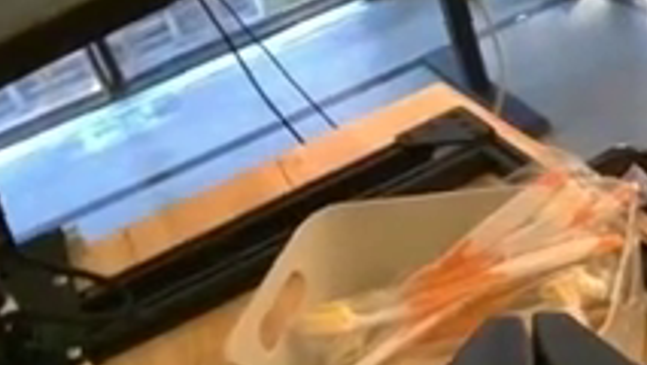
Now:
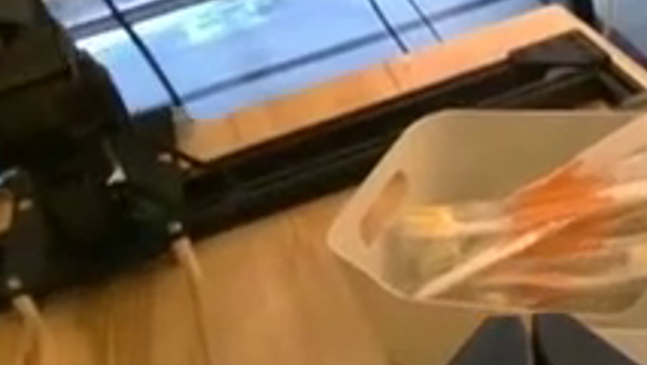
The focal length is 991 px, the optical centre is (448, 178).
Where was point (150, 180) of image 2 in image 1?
[44, 307]
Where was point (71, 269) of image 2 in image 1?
out of view
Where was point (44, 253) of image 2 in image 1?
out of view
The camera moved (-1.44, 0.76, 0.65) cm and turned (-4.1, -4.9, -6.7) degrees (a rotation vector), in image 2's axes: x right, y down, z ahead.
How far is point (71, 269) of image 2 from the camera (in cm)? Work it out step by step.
In image 1: out of view, so can't triangulate
Estimated depth ≈ 65.3 cm
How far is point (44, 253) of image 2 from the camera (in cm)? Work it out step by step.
In image 1: out of view, so can't triangulate
Estimated depth ≈ 65.1 cm
